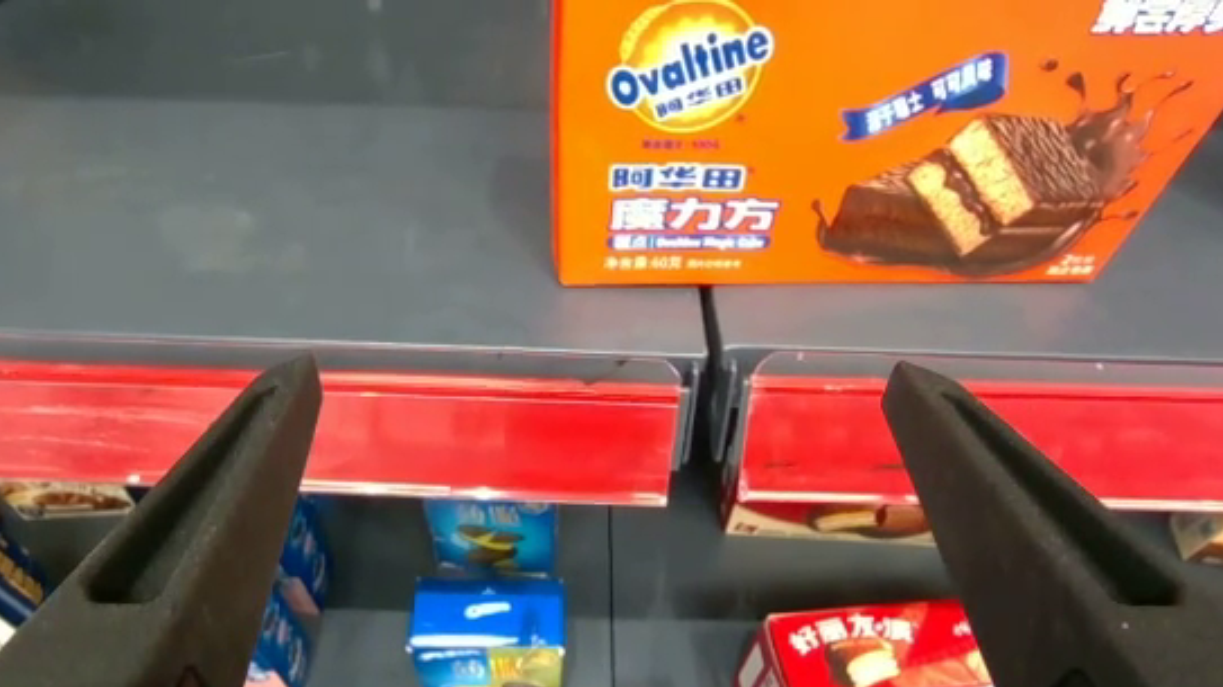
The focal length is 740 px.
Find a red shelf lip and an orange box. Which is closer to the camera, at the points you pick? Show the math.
Red shelf lip: pixel (426, 435), depth ≈ 22.2 cm
Orange box: pixel (886, 138), depth ≈ 19.4 cm
Depths: 19.4 < 22.2
Closer: orange box
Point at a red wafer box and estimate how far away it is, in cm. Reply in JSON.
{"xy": [866, 674], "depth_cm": 46.0}
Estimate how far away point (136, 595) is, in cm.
7.8
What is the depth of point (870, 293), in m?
0.232
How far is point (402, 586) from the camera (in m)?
0.614
